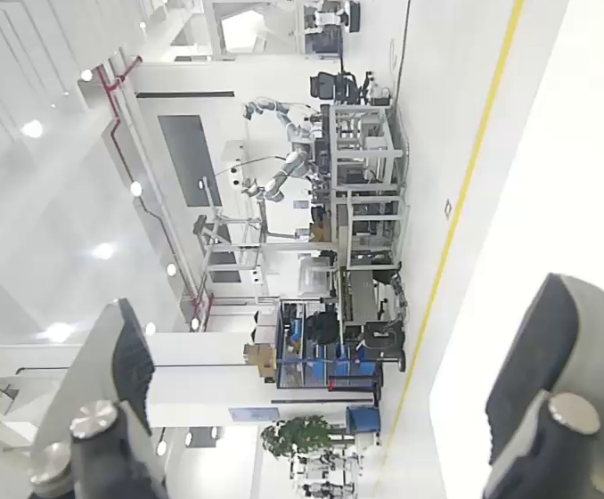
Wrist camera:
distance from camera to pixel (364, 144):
4.56 meters
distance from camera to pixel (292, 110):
5.49 meters
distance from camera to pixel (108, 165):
7.06 meters
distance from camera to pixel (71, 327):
6.25 meters
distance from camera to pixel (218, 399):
6.67 meters
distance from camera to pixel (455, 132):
2.84 meters
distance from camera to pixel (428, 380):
3.47 meters
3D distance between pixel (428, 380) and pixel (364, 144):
2.65 meters
